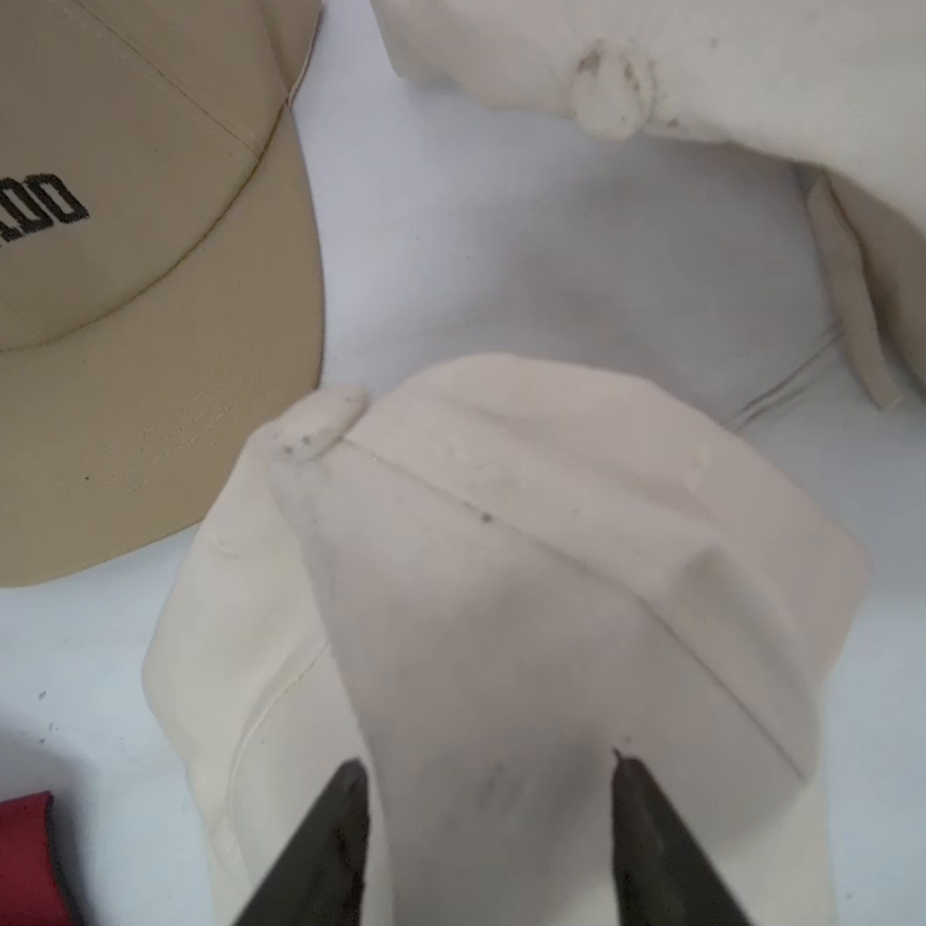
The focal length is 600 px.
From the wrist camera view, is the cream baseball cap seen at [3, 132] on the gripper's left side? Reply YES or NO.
YES

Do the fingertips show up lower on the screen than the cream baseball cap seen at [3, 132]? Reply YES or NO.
YES

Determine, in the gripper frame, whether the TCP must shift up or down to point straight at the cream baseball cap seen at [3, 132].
up

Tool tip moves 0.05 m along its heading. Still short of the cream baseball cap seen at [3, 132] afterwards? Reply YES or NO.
YES

